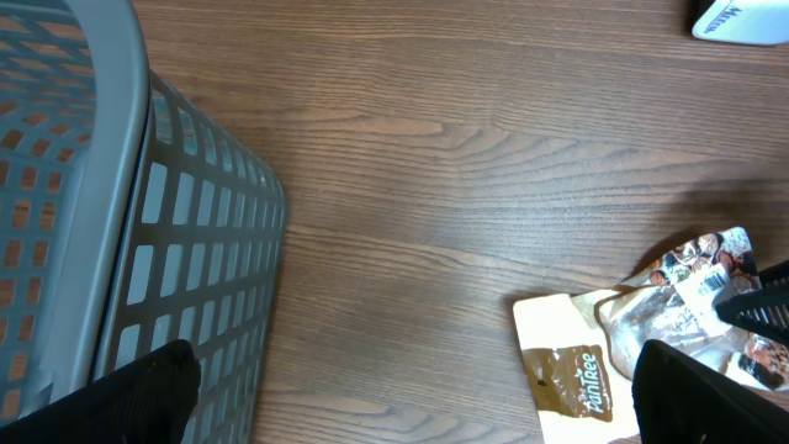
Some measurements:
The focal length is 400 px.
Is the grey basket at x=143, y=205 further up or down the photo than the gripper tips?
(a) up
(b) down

(a) up

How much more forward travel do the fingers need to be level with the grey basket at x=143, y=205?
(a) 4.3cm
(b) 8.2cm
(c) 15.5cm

(b) 8.2cm

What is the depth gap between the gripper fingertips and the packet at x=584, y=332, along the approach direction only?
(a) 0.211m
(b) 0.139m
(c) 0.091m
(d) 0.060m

(a) 0.211m

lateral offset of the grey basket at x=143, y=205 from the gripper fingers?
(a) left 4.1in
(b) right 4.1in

(a) left 4.1in

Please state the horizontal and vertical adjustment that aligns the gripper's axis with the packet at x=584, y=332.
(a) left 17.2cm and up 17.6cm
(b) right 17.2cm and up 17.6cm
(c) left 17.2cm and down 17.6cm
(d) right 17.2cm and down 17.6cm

(d) right 17.2cm and down 17.6cm

